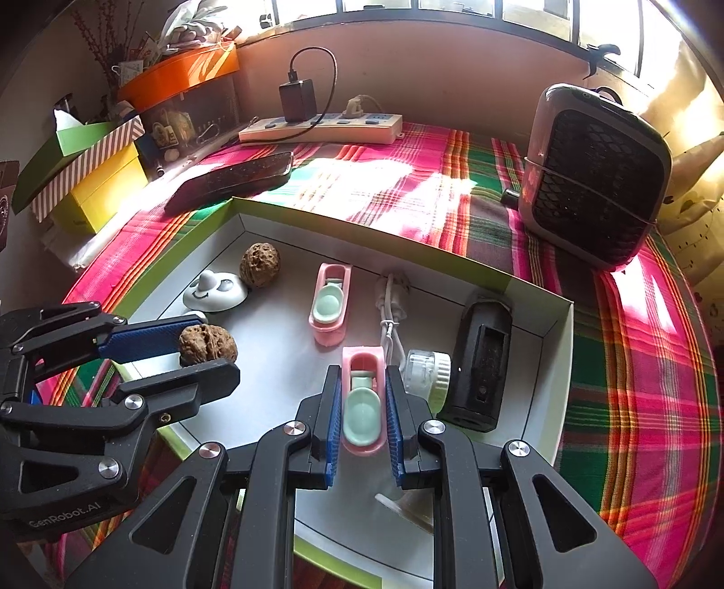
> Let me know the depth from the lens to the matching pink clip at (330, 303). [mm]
138
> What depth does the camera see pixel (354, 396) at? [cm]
10.3
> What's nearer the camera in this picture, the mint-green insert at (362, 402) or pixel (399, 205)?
mint-green insert at (362, 402)
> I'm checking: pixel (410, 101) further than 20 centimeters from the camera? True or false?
true
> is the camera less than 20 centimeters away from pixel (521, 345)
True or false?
true
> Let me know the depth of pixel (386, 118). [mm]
325
